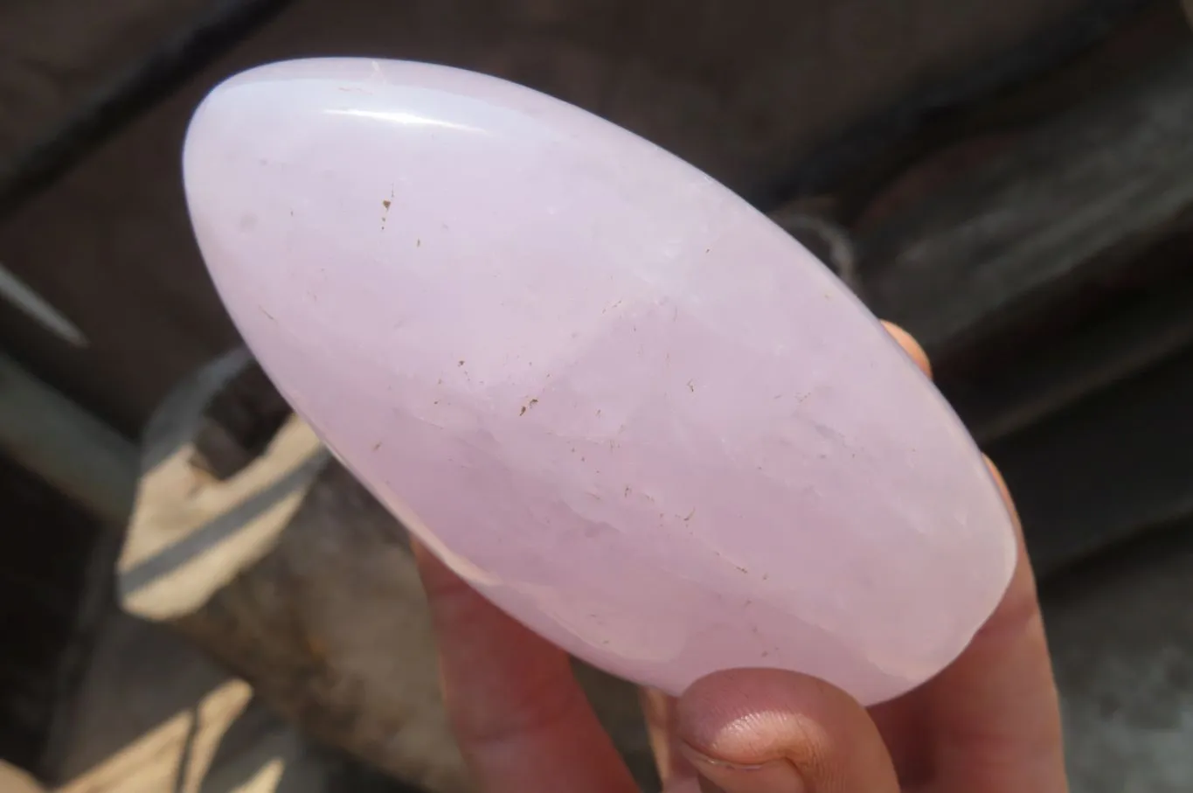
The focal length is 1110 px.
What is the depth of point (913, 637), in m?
0.162
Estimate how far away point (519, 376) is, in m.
0.150
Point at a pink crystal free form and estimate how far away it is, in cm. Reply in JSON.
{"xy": [597, 376], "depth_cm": 15.0}
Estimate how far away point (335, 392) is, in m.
0.159
